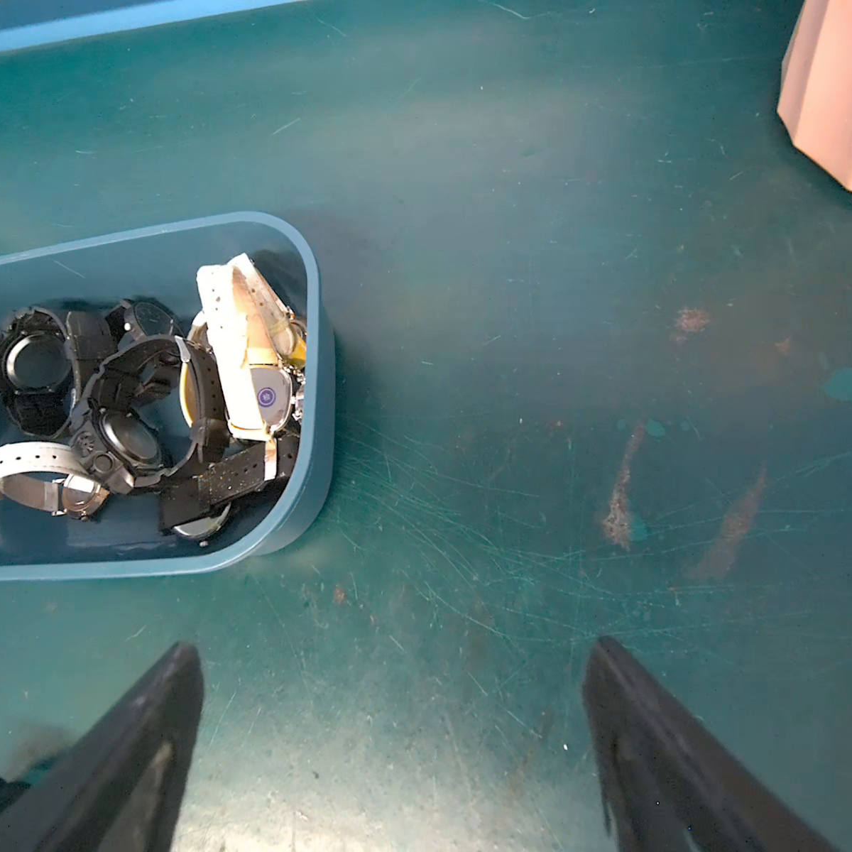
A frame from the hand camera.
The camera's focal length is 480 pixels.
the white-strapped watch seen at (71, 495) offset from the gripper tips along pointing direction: 15.3 centimeters.
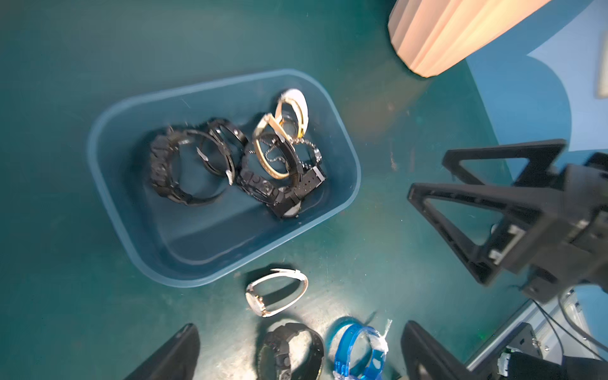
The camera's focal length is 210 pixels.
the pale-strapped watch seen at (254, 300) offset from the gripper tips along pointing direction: 9.9 centimeters.
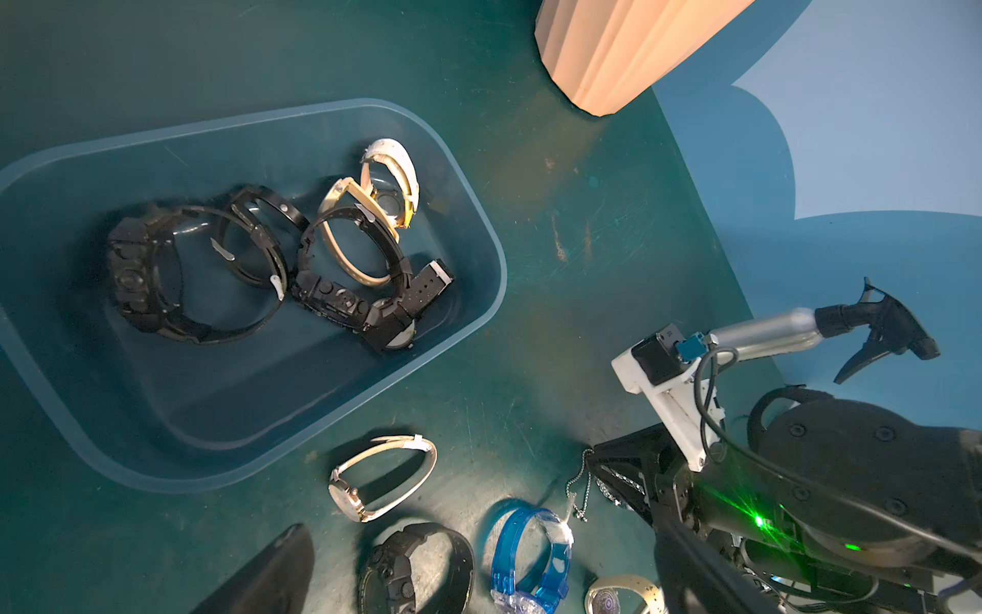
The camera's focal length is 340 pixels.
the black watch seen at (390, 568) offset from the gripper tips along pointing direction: 5.6 centimeters.
